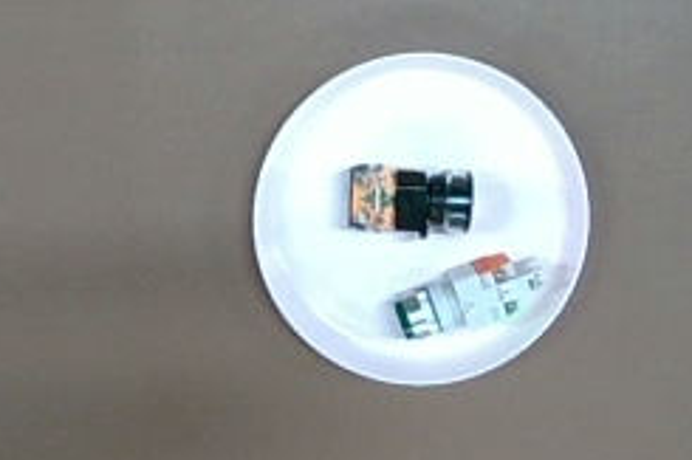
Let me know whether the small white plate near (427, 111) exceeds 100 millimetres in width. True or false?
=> true
